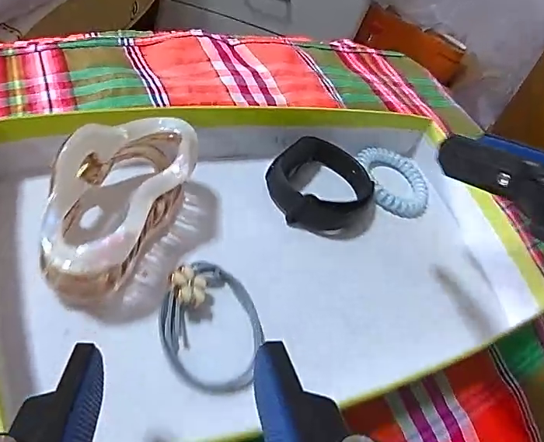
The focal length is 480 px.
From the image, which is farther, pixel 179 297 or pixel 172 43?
pixel 172 43

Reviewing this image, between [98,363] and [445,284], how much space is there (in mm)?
210

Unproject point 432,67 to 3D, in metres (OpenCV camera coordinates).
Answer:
(0.422, -0.383, 1.133)

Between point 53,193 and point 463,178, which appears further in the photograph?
point 463,178

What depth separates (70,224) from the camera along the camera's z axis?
0.542 ft

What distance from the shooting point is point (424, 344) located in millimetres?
229

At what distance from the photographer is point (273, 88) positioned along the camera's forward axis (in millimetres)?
314

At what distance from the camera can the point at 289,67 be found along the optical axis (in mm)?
336

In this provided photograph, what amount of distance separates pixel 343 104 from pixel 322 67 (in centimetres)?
4.2

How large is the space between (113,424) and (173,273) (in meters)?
0.065

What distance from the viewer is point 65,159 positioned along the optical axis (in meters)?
0.169

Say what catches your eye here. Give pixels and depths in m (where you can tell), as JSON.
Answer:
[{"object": "black band", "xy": [320, 183]}, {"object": "pale blue spiral tie", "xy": [395, 183]}, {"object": "flower", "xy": [212, 327], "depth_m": 0.192}]

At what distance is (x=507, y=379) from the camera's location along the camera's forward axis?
0.239 metres

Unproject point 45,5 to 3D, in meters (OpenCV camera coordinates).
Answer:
(-0.280, -0.285, 0.523)

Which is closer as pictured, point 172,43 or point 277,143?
point 277,143

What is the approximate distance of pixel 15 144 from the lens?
0.194m

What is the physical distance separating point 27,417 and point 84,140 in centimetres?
12.3

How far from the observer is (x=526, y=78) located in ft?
4.271
